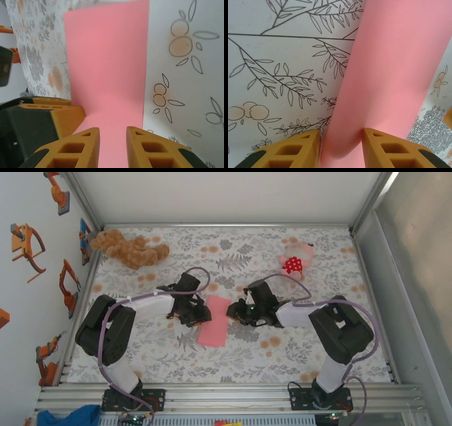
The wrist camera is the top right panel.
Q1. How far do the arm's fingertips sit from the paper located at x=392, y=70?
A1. 5.6 cm

